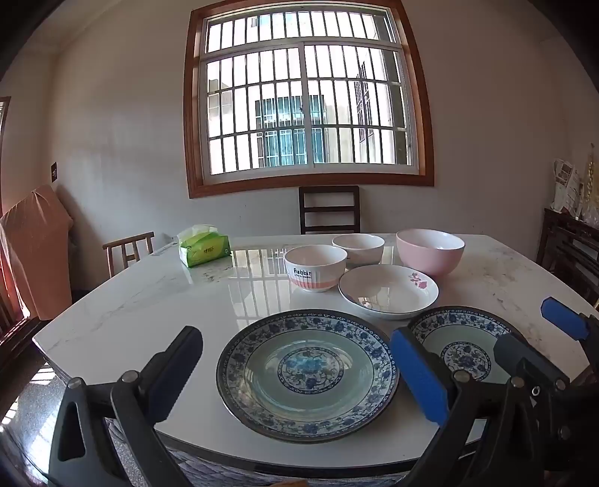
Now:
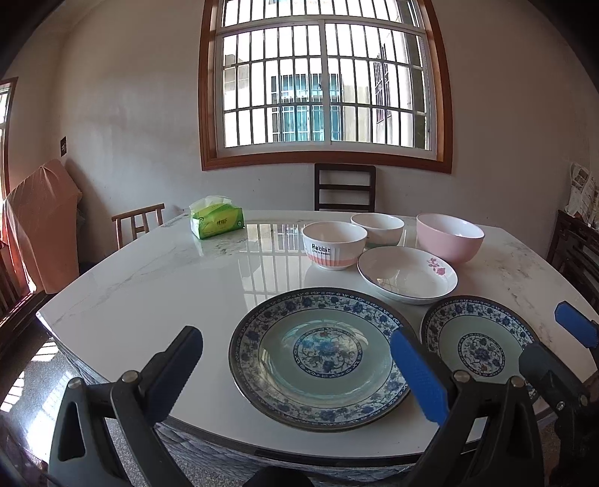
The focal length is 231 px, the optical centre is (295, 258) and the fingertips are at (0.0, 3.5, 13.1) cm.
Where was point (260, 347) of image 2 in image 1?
[245, 368]
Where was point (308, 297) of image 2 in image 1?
[291, 319]
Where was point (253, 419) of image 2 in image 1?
[240, 433]
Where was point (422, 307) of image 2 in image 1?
[402, 321]
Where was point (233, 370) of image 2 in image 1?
[220, 389]
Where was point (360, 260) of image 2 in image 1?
[341, 281]
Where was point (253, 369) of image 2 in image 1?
[239, 389]
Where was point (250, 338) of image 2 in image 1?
[236, 360]
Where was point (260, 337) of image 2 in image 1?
[246, 358]
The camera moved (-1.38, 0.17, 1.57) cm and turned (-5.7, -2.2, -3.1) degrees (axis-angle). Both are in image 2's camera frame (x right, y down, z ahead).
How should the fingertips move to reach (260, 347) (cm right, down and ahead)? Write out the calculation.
Match in image 1: (245, 368)
Lens distortion: too large to triangulate
Depth: about 21.1 cm
Right of the camera: about -3.4 cm
Down from the camera: about 8.6 cm
Offset = (right, down, depth) - fingertips = (-3.4, 8.6, 21.1) - (0.0, 3.5, 13.1) = (-3.4, 5.1, 8.0) cm
If I closed now, would that point be between the fingertips? no
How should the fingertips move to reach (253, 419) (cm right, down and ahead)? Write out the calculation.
Match in image 1: (240, 433)
Lens distortion: too large to triangulate
Depth: about 14.9 cm
Right of the camera: about -3.3 cm
Down from the camera: about 12.7 cm
Offset = (right, down, depth) - fingertips = (-3.3, 12.7, 14.9) - (0.0, 3.5, 13.1) = (-3.3, 9.2, 1.8) cm
If I closed now, would that point be between the fingertips? no
